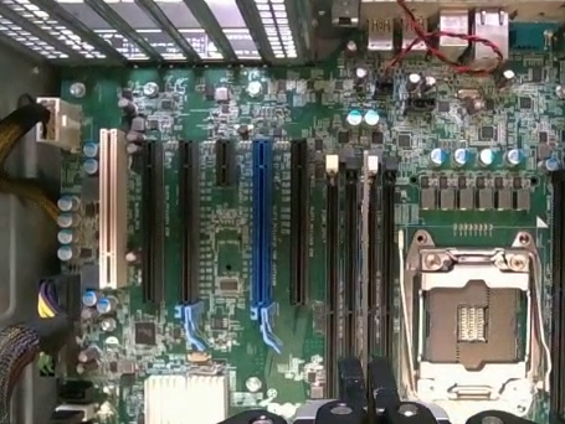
what depth is the spot at pixel (85, 325) at
Answer in centimetres.
Answer:
28.1
What's the depth of the bank at (360, 243) in this frame? Answer in centimetres.
Answer:
26.3
What distance separates the CPU socket at (472, 318) from the camera? Answer in centimetres.
Answer:
25.6
How far is the CPU socket at (472, 318) located from the bank at (360, 243)? Answer in centimetres.
Answer:
7.4
Tell me if the spot at pixel (193, 267) is nearer to the camera than 40cm.
Answer:
Yes
From where this photo was taken, how far away is the spot at pixel (184, 93)? Answer in centimetres.
Answer:
28.1
Please report the distance between the lens and the spot at pixel (35, 393). Answer in centimetres.
Answer:
27.3
how about the spot at pixel (224, 237), is it farther than 20cm from the camera
Answer:
Yes
